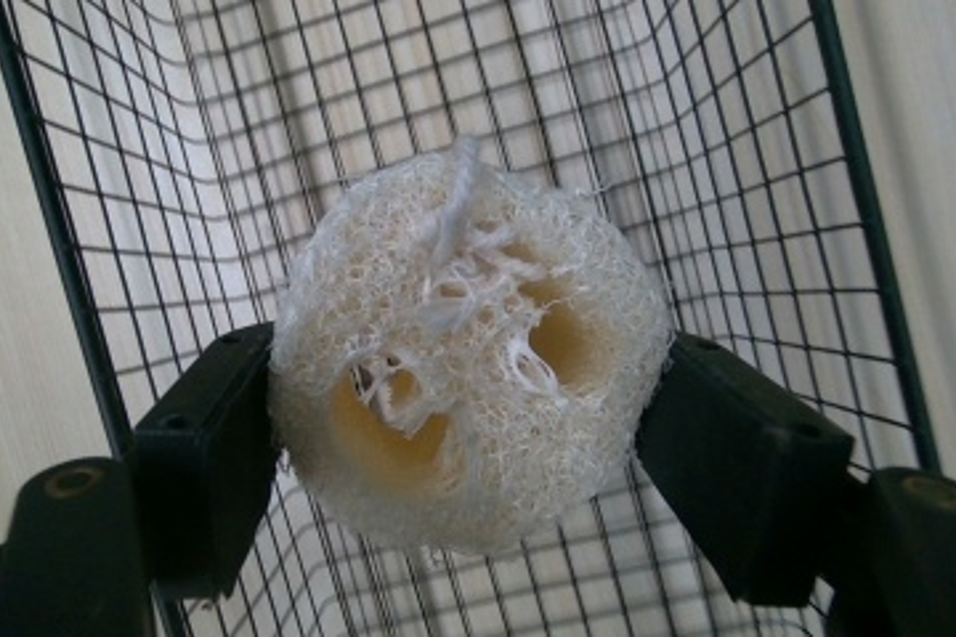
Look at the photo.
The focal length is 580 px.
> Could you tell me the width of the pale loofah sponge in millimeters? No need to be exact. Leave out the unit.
52
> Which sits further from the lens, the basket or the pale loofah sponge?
basket
